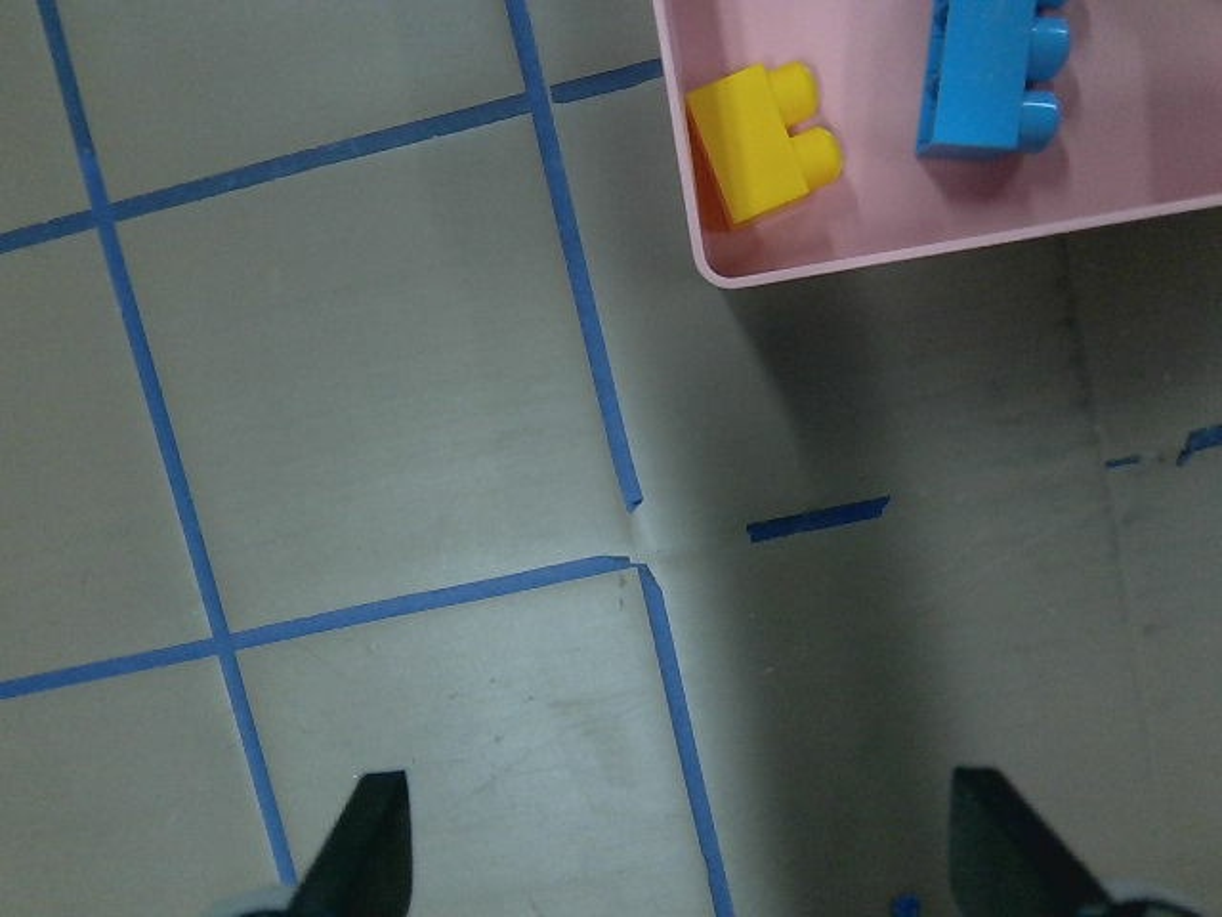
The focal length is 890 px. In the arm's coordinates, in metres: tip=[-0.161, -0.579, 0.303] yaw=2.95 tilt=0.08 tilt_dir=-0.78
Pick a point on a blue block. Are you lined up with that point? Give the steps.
Blue block: at (990, 46)
Where the gripper would land: (684, 531)
Offset right in the picture ≈ 0.139 m
Offset up in the picture ≈ 0.222 m
Picture right, in the arm's axes = (cos(yaw), sin(yaw)) = (cos(2.95), sin(2.95)) = (-0.982, 0.190)
Picture up, in the arm's axes = (-sin(yaw), cos(yaw)) = (-0.190, -0.982)
Move = offset right · picture right + offset up · picture up = 0.139 · (-0.982, 0.190) + 0.222 · (-0.190, -0.982) = (-0.179, -0.192) m
Goal = tip + move = (-0.161, -0.579) + (-0.179, -0.192) = (-0.340, -0.771) m
Length of the move = √((-0.179)² + (-0.192)²) = 0.262 m
Lined up (within 0.02 m)? 0.262 ≥ 0.02, so no
